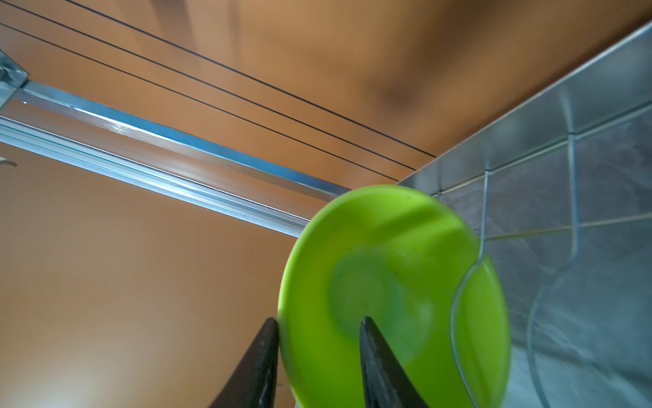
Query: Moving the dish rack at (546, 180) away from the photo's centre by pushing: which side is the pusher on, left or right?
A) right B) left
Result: B
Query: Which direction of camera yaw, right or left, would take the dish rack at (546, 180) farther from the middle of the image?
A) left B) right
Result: A
